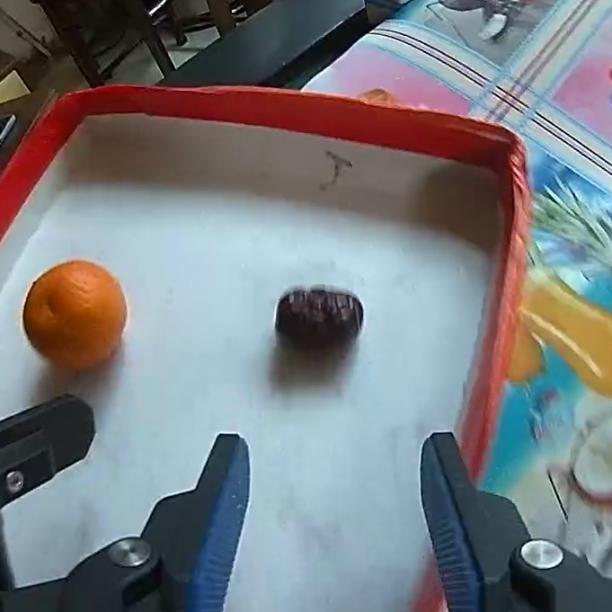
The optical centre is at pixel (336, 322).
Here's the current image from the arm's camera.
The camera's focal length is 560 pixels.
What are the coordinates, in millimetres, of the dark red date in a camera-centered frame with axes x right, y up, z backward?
(-4, -1, -161)

